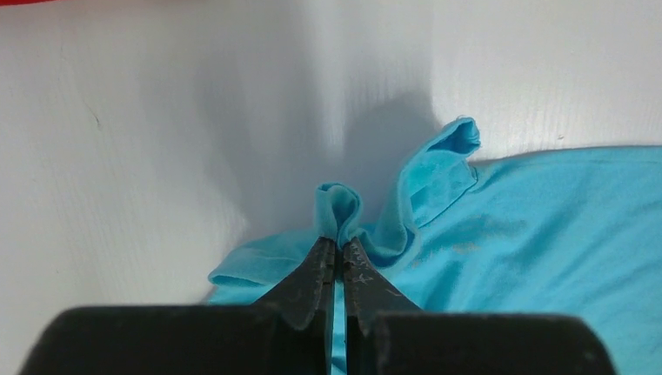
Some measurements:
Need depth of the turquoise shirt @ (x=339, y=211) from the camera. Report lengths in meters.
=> Around 0.151 m.
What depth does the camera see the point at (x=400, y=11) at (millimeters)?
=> Around 196 mm.
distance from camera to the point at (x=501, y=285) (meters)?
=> Around 0.241 m.
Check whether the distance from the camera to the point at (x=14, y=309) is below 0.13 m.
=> No.
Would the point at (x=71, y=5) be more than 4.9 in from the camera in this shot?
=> Yes.
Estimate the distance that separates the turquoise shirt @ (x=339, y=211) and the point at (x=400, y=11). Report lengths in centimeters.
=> Around 11.6 cm.
